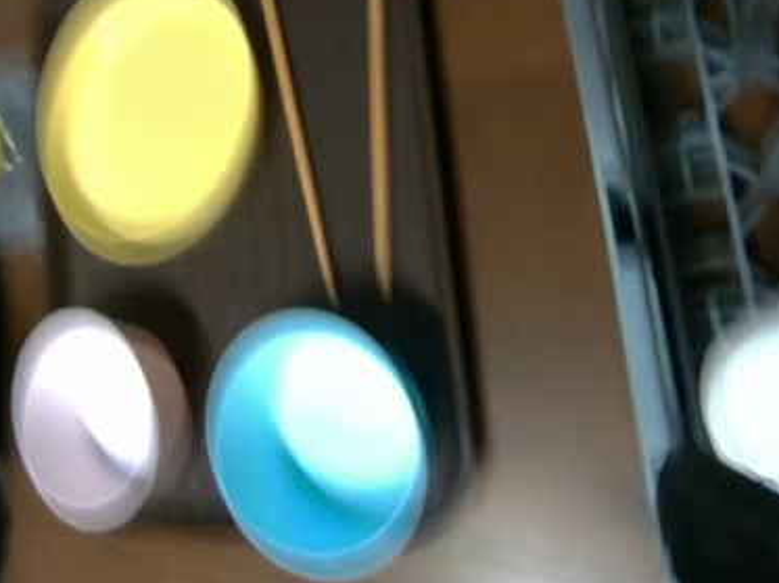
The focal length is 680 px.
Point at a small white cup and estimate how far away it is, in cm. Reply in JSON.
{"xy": [101, 412], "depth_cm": 45.7}
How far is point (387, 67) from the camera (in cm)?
37.4
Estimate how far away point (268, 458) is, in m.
0.378
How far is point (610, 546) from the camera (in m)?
0.309
